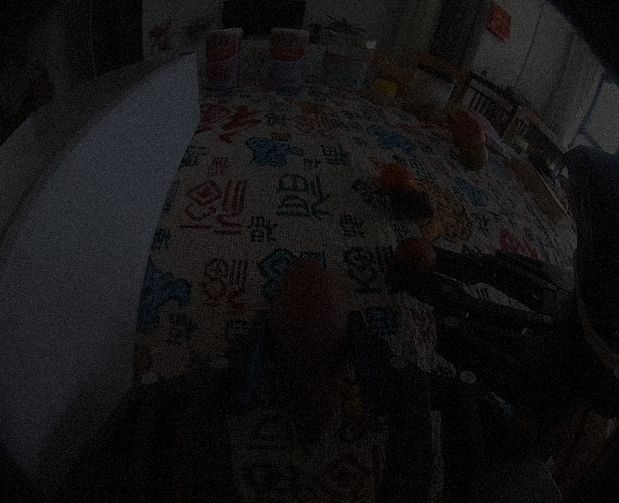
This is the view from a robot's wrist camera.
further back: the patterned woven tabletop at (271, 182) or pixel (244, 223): patterned woven tabletop at (271, 182)
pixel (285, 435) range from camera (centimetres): 9.8
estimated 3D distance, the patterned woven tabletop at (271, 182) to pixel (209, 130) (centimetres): 12.8
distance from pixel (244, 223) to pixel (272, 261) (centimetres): 3.9
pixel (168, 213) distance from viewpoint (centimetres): 16.4
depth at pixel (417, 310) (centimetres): 14.8
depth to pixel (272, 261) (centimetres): 15.5
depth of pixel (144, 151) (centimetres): 12.7
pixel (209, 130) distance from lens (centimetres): 23.9
